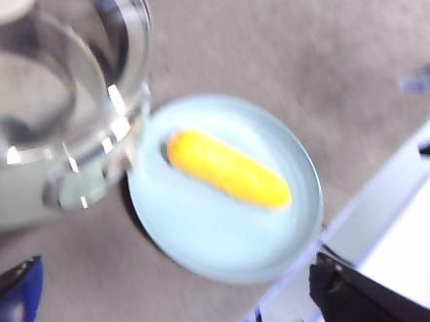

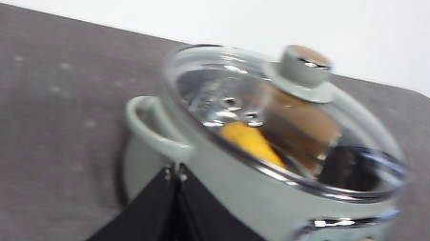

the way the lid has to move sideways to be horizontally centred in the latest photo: left.
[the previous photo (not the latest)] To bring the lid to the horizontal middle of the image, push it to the right.
